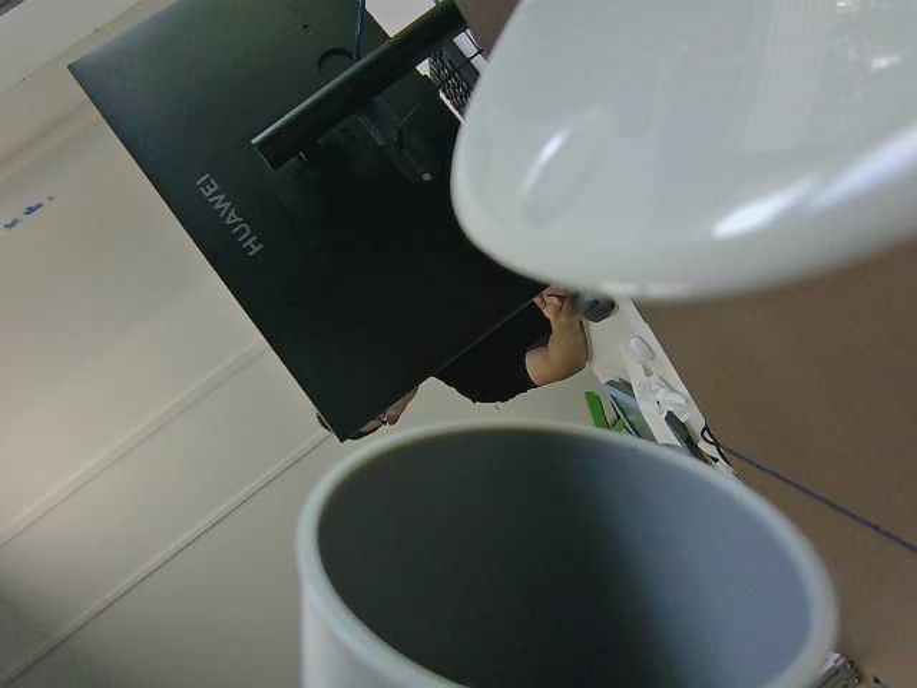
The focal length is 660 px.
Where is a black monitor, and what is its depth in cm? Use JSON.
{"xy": [338, 247], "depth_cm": 71.0}
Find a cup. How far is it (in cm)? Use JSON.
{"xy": [505, 552], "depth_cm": 14.6}
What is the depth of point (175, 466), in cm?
248.5
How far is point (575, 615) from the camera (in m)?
0.145
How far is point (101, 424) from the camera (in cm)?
240.2
